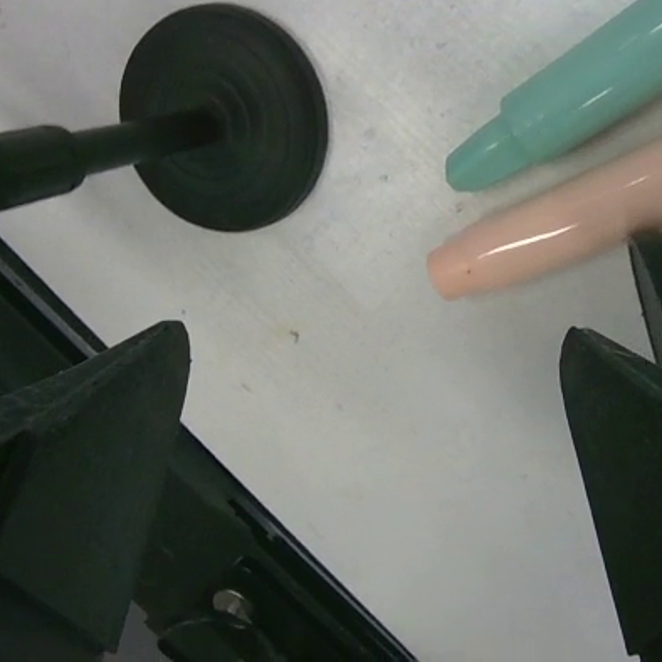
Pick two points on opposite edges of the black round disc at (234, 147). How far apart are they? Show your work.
Physical size: about 10.6 cm
Endpoints: (193, 6), (258, 227)
Apparent size = sqrt((258 - 193)^2 + (227 - 6)^2) = 230 px
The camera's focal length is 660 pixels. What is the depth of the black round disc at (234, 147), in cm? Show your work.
Depth = focal length * physical size / apparent size = 660 * 10.6 / 230 = 30.4 cm
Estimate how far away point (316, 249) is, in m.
0.332
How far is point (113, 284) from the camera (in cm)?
38.5
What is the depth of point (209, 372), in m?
0.380
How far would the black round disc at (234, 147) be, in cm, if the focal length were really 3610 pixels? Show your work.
Depth = focal length * physical size / apparent size = 3610 * 10.6 / 230 = 166.4 cm
